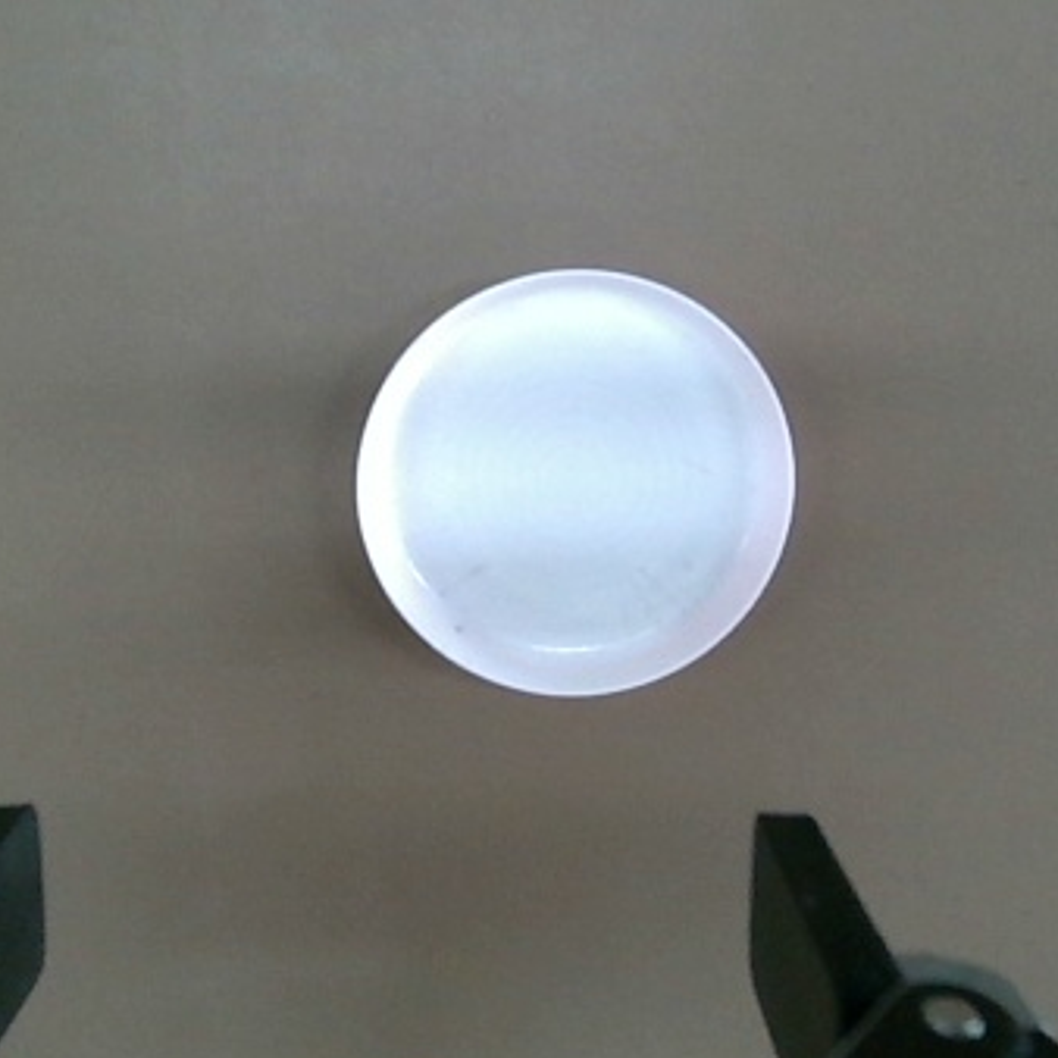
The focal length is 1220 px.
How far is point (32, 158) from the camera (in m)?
0.503
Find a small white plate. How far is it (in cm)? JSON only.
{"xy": [577, 461], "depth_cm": 52.8}
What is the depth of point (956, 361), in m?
0.524
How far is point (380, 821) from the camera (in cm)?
55.5
